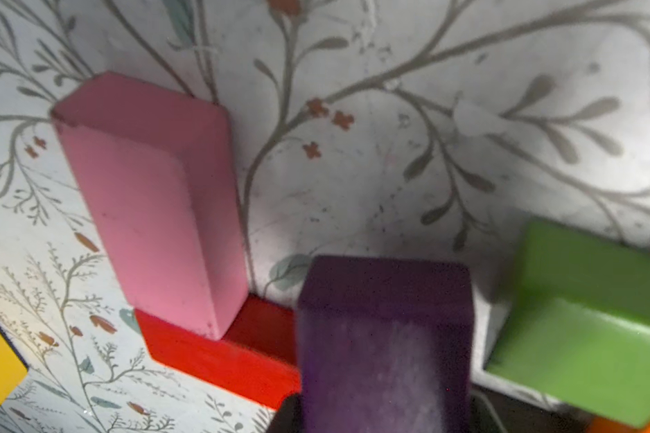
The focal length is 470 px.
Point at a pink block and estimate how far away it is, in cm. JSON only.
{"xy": [143, 138], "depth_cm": 8.4}
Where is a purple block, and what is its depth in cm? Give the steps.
Position in the image: (383, 311)
Edge pixels: (303, 404), (467, 413)
Apparent size = sqrt((467 - 303)^2 + (413 - 404)^2) = 164 px
Real size ≈ 2.8 cm
Depth = focal length * real size / apparent size = 470 * 2.8 / 164 = 8.0 cm
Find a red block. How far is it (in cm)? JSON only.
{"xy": [249, 363], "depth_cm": 12.5}
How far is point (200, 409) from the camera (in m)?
0.203
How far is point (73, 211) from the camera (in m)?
0.136
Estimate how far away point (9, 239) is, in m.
0.160
